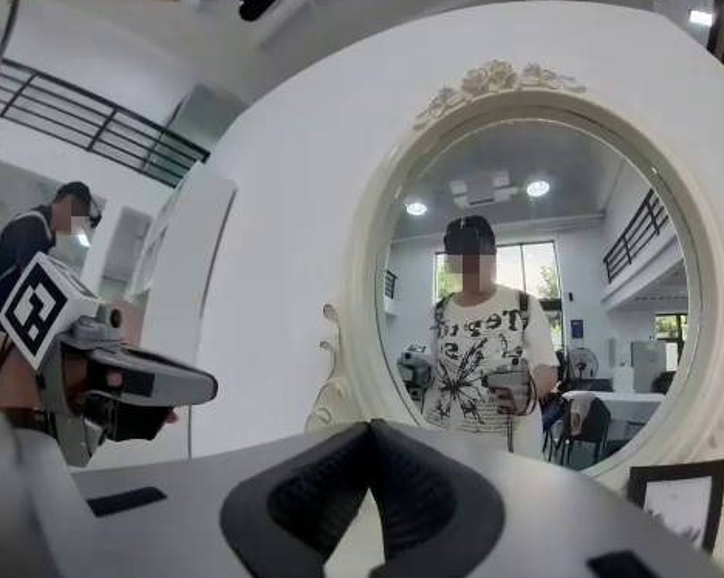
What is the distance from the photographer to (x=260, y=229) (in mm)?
816

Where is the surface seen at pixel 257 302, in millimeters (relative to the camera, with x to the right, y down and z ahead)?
(-324, 38, 693)

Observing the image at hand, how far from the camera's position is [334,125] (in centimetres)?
70.6

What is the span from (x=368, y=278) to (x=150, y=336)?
106.5cm

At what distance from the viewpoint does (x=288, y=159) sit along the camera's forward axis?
84.7cm

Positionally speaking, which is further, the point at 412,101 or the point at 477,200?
the point at 412,101

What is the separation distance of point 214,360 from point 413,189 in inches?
36.25

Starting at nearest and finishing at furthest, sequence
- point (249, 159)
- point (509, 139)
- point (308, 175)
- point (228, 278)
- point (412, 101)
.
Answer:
point (509, 139) < point (412, 101) < point (308, 175) < point (228, 278) < point (249, 159)

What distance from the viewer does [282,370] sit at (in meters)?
0.542

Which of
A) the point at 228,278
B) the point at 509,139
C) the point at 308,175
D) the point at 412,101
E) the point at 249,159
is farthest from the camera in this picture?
the point at 249,159

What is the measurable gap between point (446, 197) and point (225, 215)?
1.223 m

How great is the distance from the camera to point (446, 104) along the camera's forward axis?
36.0 cm

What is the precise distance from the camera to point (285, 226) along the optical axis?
2.291ft

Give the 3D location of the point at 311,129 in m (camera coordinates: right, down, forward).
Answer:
(-0.196, -0.625, 0.813)

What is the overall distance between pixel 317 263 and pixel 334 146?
39.6 cm

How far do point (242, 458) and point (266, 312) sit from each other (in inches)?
24.48

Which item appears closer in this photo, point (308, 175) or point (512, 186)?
point (512, 186)

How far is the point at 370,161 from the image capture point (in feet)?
1.740

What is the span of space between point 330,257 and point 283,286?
181mm

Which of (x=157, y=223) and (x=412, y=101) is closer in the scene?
(x=412, y=101)

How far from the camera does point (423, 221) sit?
1.364 feet

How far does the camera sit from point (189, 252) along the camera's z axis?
3.308 ft

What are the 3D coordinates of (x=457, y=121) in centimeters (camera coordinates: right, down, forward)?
(17.5, -31.7, 37.2)
